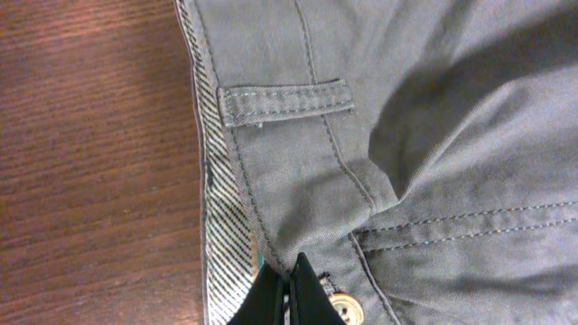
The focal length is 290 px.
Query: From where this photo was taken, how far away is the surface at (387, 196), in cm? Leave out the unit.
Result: 13.0
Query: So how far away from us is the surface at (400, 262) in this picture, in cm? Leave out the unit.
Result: 13.1
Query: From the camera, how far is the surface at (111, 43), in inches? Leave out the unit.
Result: 4.8
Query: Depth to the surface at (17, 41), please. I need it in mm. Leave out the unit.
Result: 120
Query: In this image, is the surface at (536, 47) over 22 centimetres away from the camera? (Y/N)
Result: N
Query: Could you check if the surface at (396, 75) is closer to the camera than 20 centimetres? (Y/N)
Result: Y
